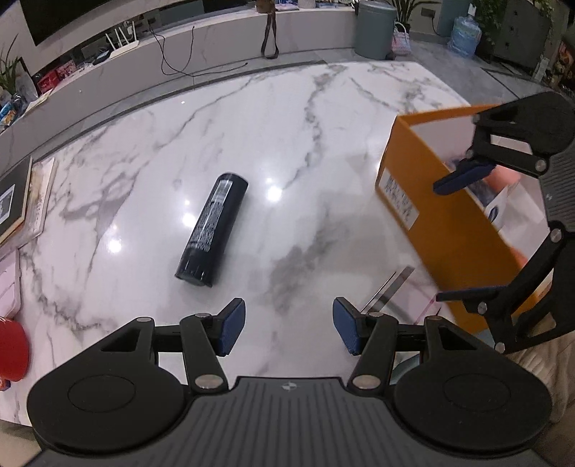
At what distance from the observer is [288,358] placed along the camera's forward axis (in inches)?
9.13

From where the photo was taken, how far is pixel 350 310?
0.384 feet

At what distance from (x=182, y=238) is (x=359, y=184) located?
229 mm

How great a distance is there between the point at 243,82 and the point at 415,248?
45.6 cm

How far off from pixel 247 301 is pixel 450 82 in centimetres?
186.8

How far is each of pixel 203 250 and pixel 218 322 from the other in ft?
0.535

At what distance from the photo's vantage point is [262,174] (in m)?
0.343

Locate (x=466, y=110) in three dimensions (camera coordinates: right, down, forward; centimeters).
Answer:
(21.9, -15.9, 24.8)

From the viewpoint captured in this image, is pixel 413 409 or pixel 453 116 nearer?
pixel 413 409

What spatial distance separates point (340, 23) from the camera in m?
1.302

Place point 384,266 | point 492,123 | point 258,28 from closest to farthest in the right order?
point 492,123 → point 384,266 → point 258,28

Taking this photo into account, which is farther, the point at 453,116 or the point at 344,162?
the point at 344,162

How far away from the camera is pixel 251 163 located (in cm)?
35.3

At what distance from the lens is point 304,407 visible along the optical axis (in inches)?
2.02

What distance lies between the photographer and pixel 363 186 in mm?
329

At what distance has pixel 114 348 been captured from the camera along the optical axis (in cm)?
7.1

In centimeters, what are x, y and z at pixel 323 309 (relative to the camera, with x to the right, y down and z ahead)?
(3.4, 6.7, 25.5)

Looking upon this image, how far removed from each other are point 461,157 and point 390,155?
0.171m

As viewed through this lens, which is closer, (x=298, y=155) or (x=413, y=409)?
(x=413, y=409)

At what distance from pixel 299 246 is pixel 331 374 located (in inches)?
5.39

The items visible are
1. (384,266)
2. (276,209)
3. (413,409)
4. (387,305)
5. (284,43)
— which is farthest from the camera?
(284,43)

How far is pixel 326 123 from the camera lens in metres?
0.395

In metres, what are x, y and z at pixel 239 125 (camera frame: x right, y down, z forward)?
(-0.078, -0.185, 0.400)
